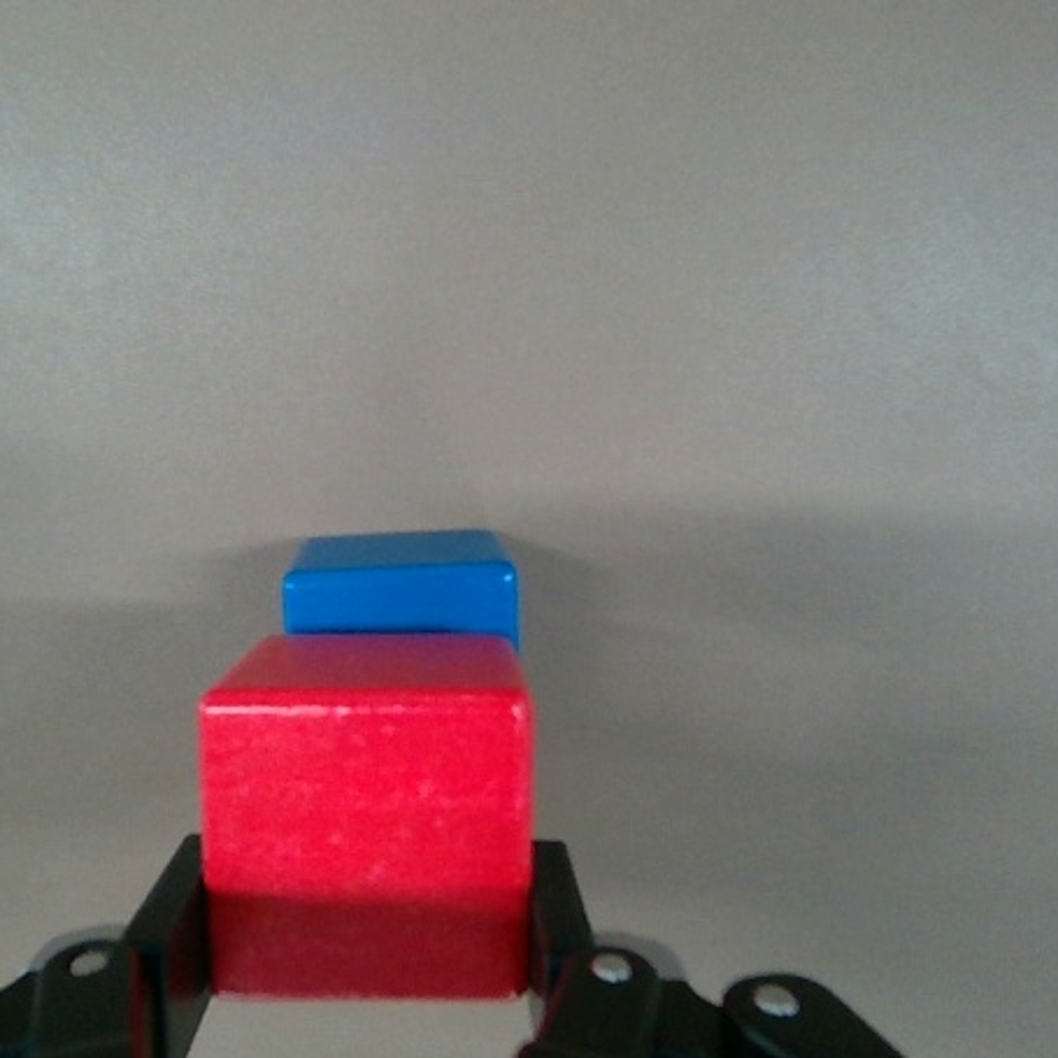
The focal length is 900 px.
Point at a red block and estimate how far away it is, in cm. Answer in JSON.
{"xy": [366, 756], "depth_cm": 13.5}
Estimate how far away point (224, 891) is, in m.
0.14
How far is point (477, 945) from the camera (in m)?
0.14
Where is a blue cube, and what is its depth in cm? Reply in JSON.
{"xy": [412, 580], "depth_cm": 18.8}
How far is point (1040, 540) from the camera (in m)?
0.24
